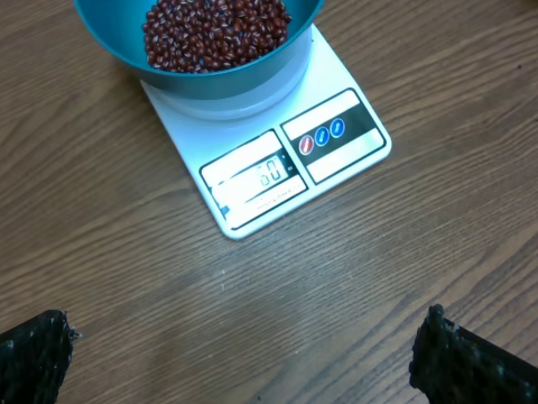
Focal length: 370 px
The sideways correction needed to align the end effector with the blue MODE button at <337, 125> is 7.1 cm right.
Depth-wise, along the approach, the scale at <272, 144> lies in front of the fingers by 20.5 cm.
With the gripper as reference, the scale at <272, 144> sits to the right.
Moving straight along its axis, the tool tip reaches the level of the blue MODE button at <337, 125> after 21.5 cm.
